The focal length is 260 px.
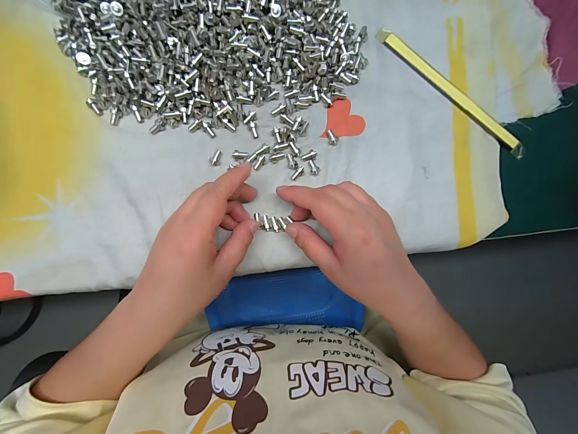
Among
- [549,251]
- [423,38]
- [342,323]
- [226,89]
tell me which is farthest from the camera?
[549,251]

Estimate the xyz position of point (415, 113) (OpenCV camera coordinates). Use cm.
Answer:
(13.1, -10.7, 27.1)

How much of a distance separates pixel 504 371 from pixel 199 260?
33.9cm

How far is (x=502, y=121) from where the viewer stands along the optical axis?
28.2 centimetres

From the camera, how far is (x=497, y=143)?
0.277 metres

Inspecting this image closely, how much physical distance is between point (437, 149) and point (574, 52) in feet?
0.592

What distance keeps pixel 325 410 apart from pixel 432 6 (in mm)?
399

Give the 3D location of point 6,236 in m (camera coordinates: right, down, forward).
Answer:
(-0.272, 0.019, 0.252)

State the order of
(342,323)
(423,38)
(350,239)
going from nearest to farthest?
(350,239) < (423,38) < (342,323)

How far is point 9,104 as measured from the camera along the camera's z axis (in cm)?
25.2

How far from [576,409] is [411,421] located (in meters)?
1.641

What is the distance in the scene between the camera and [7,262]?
252mm

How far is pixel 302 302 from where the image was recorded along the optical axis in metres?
0.432

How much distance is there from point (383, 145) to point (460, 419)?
0.252 metres

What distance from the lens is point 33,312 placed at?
38.70 inches

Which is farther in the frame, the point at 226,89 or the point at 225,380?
the point at 226,89

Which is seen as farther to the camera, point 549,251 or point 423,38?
point 549,251

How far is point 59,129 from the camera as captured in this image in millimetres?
251

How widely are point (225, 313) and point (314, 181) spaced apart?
23.0 centimetres

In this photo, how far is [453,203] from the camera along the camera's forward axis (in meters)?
0.276

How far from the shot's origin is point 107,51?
24.4cm

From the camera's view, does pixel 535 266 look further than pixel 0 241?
Yes

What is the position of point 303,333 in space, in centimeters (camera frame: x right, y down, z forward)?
(1.6, 12.6, 28.3)
